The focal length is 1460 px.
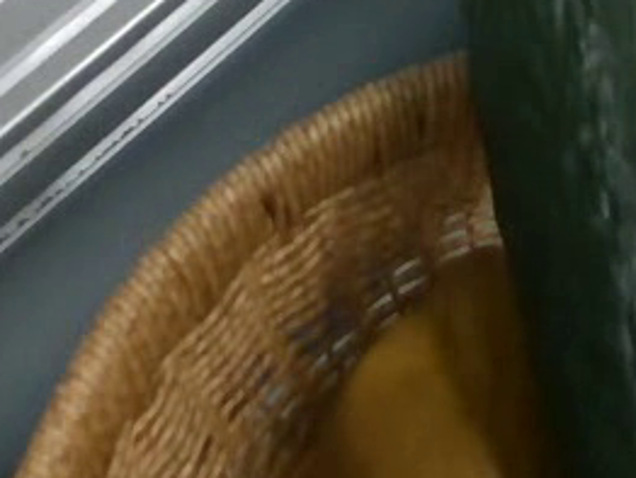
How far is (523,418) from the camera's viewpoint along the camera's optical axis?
31.0 centimetres

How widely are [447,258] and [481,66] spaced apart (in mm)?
75

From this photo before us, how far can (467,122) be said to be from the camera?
1.127 feet

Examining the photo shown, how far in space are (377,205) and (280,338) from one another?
4.0 cm

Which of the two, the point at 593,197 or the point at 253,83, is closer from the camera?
the point at 593,197

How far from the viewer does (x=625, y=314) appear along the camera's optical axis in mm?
280

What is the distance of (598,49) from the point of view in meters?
0.292

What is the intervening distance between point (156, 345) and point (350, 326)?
0.065 meters

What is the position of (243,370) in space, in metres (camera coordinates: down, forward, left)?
(0.031, 0.351, 0.018)

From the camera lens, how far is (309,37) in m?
0.613

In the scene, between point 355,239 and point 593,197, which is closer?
point 593,197

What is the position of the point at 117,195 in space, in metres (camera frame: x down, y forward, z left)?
(-0.017, 0.588, 0.078)

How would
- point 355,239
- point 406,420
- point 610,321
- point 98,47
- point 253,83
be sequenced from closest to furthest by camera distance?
1. point 610,321
2. point 406,420
3. point 355,239
4. point 98,47
5. point 253,83

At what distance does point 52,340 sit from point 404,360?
0.334 metres

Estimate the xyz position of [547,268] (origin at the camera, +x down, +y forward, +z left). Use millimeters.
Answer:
(6, 290, -45)

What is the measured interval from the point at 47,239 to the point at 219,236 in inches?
10.22

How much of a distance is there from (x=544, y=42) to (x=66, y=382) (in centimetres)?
11.8

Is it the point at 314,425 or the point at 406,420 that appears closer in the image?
the point at 406,420

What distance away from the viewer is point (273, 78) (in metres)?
0.613

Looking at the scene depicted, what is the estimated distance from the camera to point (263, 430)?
35.7 cm

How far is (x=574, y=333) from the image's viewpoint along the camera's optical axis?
0.285 m

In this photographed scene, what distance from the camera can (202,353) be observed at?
33.6 centimetres

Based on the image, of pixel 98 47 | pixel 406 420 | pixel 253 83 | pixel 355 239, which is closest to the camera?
pixel 406 420
